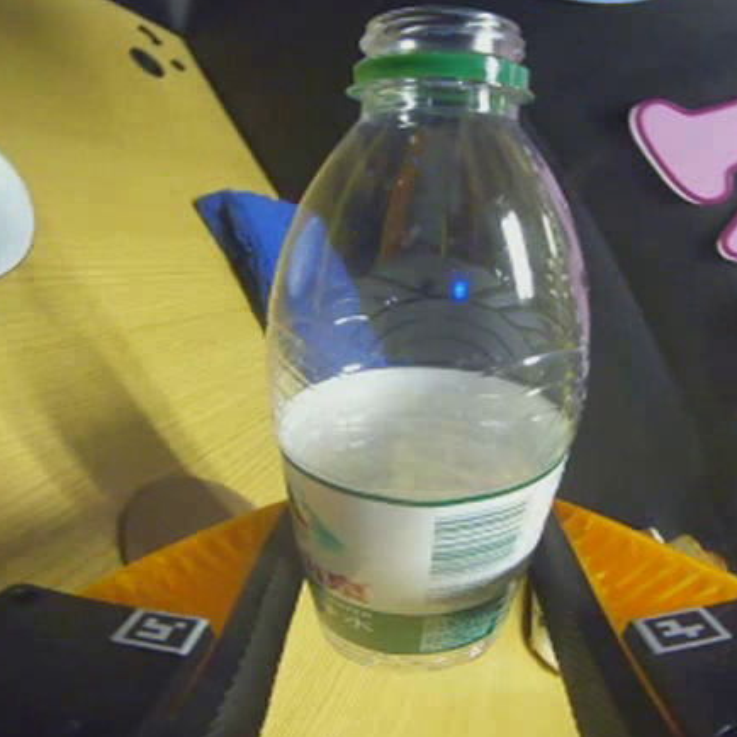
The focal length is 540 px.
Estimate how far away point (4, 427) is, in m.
0.15
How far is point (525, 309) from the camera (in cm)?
9.0
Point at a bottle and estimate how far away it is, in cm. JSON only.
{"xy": [425, 343], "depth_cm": 8.8}
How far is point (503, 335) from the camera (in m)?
0.09
